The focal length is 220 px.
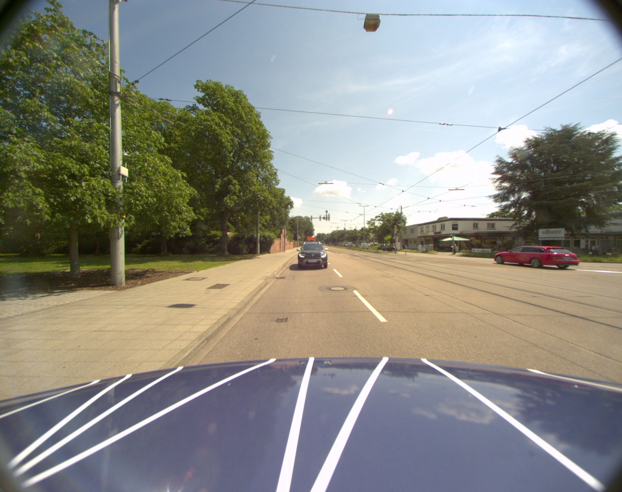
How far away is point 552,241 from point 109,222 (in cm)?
4881

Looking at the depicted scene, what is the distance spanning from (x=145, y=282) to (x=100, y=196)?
12.0 feet

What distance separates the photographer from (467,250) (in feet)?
120

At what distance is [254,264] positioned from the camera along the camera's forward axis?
51.2ft

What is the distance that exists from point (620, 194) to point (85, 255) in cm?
6173

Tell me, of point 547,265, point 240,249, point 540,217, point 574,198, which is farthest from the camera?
point 540,217

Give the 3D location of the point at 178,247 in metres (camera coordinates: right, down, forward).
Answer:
(-15.03, -0.13, 24.52)

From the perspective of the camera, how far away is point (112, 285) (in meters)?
7.18

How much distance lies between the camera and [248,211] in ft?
56.1

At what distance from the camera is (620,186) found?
27.2m

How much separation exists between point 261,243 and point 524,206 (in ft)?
120

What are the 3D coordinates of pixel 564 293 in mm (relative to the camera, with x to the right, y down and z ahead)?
(8561, 1528, 7417)

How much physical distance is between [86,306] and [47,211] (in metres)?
2.93

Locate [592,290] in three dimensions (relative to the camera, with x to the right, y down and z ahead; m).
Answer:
(10.16, 1.52, 7.91)

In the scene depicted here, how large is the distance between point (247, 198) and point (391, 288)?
42.0 feet

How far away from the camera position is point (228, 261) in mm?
17554

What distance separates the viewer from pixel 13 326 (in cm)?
420

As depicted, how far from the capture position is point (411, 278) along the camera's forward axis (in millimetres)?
10485

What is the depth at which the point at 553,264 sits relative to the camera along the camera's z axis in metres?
13.4

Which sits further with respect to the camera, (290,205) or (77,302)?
(290,205)

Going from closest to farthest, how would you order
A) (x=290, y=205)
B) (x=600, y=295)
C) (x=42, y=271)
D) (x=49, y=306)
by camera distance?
(x=49, y=306), (x=600, y=295), (x=42, y=271), (x=290, y=205)

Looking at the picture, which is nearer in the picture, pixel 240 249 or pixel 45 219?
pixel 45 219
